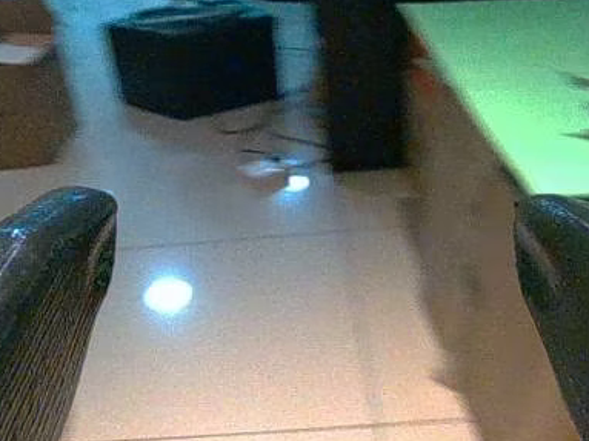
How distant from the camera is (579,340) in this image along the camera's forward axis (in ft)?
0.29

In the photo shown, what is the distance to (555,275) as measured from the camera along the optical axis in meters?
0.09

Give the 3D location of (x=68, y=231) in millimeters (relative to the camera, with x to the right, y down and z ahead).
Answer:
(-30, 1, 81)

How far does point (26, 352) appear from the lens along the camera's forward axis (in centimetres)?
6.8

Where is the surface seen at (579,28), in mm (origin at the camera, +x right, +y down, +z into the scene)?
(407, -275, 891)

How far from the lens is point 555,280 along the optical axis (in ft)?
0.30

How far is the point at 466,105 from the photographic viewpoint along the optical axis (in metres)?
0.71

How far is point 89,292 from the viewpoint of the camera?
90 millimetres

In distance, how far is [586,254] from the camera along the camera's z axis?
85 mm

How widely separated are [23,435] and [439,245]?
3.287 feet

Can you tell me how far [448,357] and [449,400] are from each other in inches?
2.95

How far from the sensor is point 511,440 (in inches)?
33.34

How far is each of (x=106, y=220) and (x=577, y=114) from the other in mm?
672

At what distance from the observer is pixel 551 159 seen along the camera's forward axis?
59.3cm

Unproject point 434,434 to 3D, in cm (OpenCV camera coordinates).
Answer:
(20.6, 31.4, 96.7)

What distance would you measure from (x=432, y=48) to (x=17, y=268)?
844 mm
